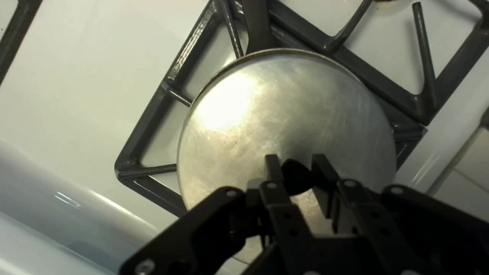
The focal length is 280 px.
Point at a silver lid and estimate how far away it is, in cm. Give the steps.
Position in the image: (284, 105)
Endpoints: (181, 133), (384, 114)
Size in pixels = √((384 − 181)² + (133 − 114)²) = 204 px
Physical size ≈ 14.0 cm
Distance from the camera = focal length × physical size / size in pixels = 280 × 14.0 / 204 = 19.2 cm
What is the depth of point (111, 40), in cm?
28.9
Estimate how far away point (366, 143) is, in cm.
19.2
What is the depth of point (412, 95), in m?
0.295
